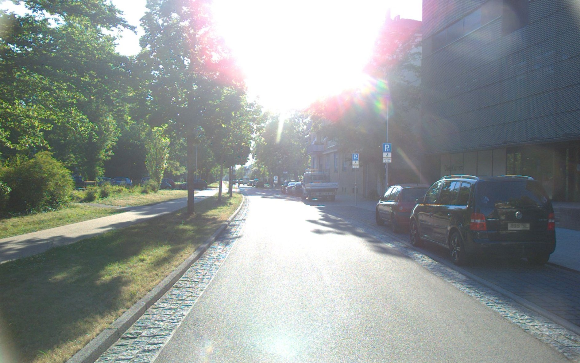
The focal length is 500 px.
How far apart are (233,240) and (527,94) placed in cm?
1759

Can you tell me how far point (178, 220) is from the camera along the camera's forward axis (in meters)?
17.8

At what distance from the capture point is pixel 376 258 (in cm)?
1065

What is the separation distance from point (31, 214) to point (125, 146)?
56.1 m

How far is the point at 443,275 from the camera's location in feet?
29.7

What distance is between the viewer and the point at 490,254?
8702 millimetres

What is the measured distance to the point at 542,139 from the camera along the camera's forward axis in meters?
21.6

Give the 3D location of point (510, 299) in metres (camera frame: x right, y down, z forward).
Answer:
(3.24, 1.65, 7.25)

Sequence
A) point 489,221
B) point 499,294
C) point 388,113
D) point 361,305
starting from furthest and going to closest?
point 388,113
point 489,221
point 499,294
point 361,305

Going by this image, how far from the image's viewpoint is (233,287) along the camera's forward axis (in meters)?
8.03

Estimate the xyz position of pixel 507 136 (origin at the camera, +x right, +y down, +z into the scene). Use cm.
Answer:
(1134, -221, 2570)

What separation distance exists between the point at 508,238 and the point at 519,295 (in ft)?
3.77

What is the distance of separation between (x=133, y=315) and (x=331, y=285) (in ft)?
10.4

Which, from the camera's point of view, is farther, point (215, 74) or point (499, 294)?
point (215, 74)

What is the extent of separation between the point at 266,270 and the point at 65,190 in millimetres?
13212

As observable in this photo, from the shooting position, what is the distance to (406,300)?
23.2 feet

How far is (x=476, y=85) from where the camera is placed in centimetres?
2859

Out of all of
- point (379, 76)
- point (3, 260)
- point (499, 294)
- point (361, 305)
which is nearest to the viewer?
point (361, 305)

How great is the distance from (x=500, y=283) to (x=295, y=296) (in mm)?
3626

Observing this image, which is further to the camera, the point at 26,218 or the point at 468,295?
the point at 26,218

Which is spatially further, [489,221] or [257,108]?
[257,108]

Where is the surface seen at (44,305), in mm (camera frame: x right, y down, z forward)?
(-3234, 1553, 6567)

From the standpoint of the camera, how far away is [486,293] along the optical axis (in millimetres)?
7696
